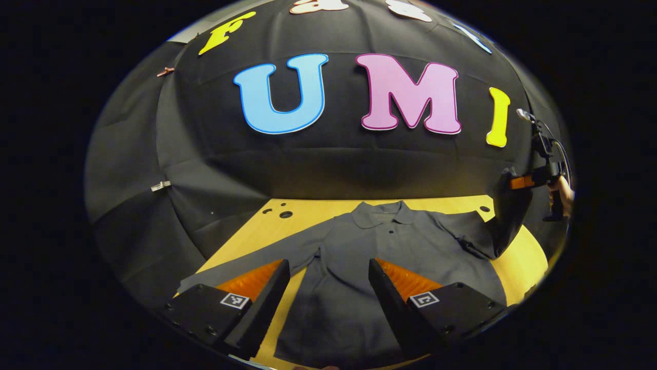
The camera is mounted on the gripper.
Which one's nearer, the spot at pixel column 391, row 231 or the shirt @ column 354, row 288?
The shirt @ column 354, row 288.

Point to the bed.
Can't see any bed.

